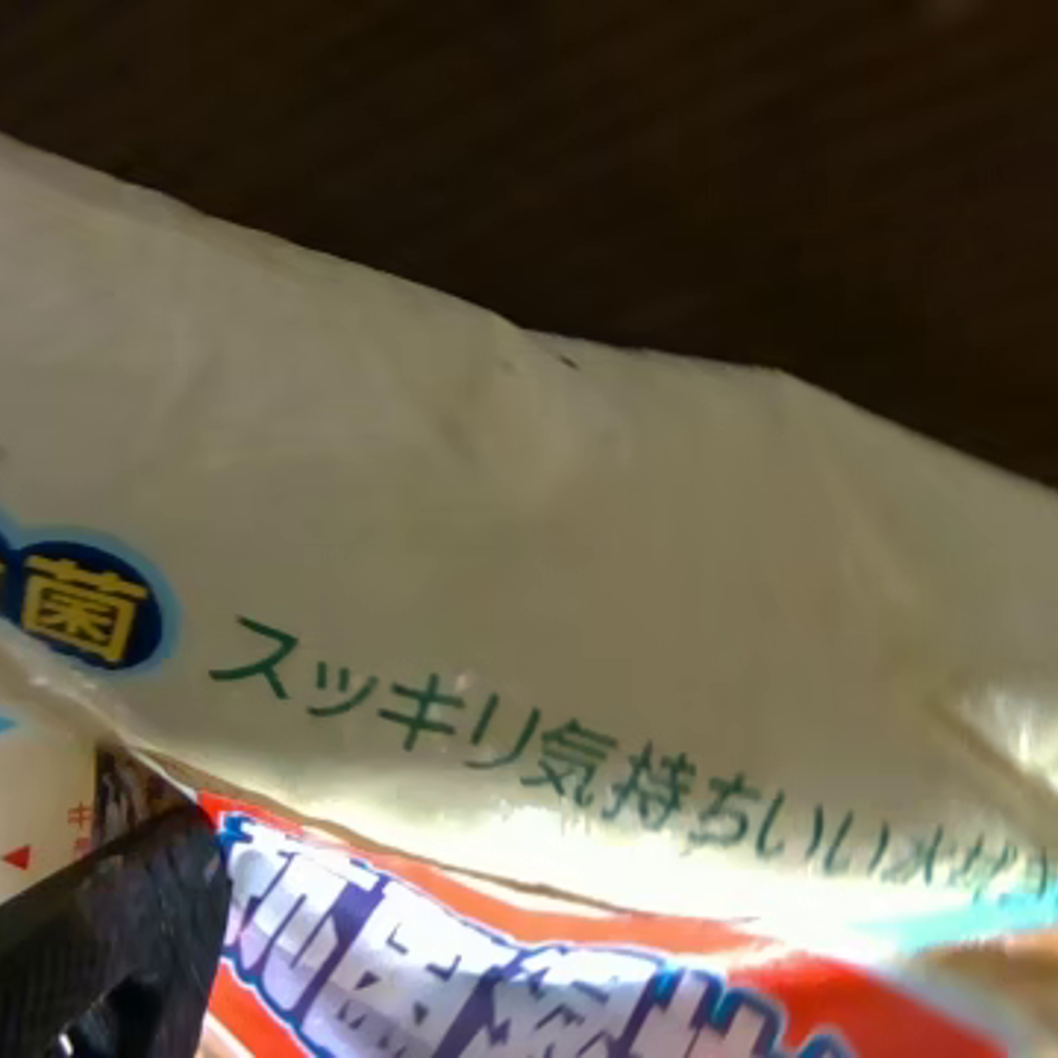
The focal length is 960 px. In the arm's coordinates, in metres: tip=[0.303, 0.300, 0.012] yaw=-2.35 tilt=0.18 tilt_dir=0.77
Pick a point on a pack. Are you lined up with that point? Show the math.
Pack: at (618, 559)
Where the gripper would land: (668, 875)
Gap right in the picture ≈ -0.004 m
Gap up in the picture ≈ 0.035 m
Picture right, in the arm's axes = (cos(yaw), sin(yaw)) = (cos(-2.35), sin(-2.35)) = (-0.703, -0.711)
Picture up, in the arm's axes = (-sin(yaw), cos(yaw)) = (0.711, -0.703)
Move = gap right * picture right + gap up * picture up = -0.004 * (-0.703, -0.711) + 0.035 * (0.711, -0.703) = (0.028, -0.022) m
Goal = tip + move = (0.303, 0.300) + (0.028, -0.022) = (0.331, 0.278) m
Length of the move = sqrt(0.028^2 + (-0.022)^2) = 0.036 m
Lined up (within 0.02 m)? 0.036 >= 0.02, so no
